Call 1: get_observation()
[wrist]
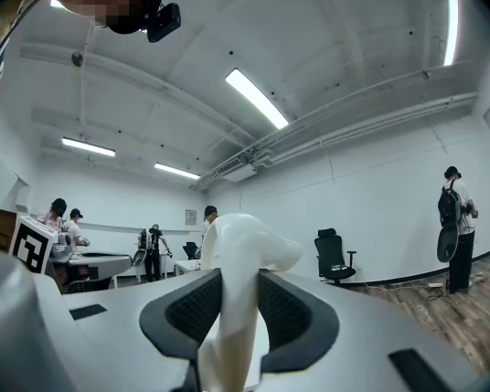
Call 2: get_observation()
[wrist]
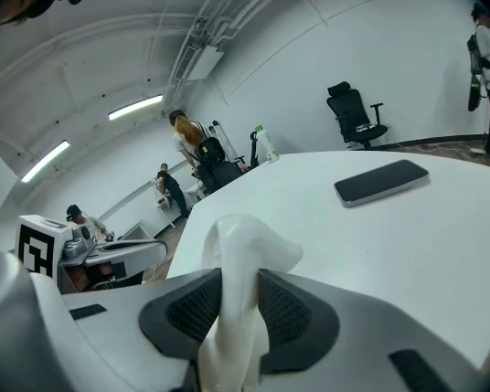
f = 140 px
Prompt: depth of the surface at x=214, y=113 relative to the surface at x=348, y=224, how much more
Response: 10.6 ft

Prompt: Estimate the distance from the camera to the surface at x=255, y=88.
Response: 7.8 ft

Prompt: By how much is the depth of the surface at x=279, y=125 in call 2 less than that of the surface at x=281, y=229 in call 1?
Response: 1.9 ft

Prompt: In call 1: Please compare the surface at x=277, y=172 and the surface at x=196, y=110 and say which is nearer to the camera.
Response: The surface at x=196, y=110

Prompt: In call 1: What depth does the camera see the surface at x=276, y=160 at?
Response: 10.0 ft

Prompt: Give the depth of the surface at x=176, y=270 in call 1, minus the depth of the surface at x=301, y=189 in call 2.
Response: 5.9 ft

